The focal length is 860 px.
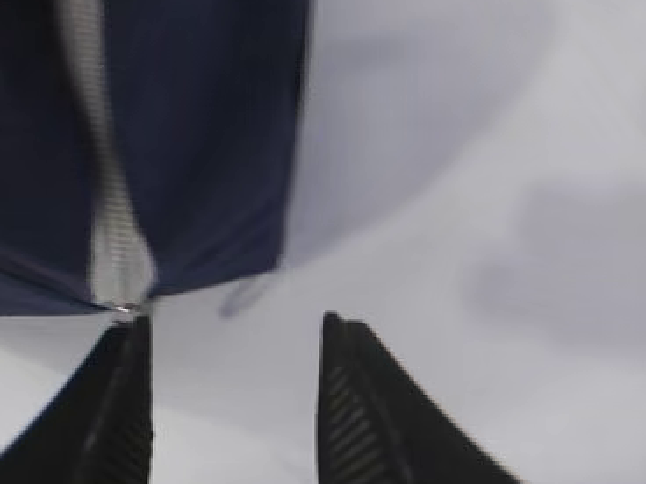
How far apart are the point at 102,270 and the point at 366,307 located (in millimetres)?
179

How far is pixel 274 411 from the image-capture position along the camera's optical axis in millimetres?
348

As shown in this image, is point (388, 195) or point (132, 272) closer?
point (132, 272)

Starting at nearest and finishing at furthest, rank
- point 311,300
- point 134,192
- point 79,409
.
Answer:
point 79,409 → point 134,192 → point 311,300

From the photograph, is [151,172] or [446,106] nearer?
[151,172]

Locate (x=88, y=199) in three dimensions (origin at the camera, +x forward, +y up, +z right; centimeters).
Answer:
(18.4, 0.9, -5.1)

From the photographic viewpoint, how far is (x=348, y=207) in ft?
1.23

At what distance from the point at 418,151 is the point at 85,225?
22.3 cm

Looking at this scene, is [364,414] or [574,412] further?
[574,412]

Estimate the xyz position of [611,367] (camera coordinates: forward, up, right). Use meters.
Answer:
(0.384, -0.053, 0.121)

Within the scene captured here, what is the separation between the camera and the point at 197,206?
0.674 ft

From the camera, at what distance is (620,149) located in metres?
0.41

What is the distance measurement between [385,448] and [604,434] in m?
0.32

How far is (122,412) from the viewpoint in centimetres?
9.1

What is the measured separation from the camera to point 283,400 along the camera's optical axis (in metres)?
0.35

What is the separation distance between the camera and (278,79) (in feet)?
0.62

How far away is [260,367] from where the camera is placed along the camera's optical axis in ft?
1.15

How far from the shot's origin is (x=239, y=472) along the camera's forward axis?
340 mm

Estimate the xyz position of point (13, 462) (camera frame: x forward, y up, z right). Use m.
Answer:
(0.081, -0.021, -0.029)

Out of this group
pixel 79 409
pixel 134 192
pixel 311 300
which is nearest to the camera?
pixel 79 409

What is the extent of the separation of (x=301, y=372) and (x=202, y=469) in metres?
0.05

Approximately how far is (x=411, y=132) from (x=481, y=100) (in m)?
0.04

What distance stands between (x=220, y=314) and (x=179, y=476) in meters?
0.06
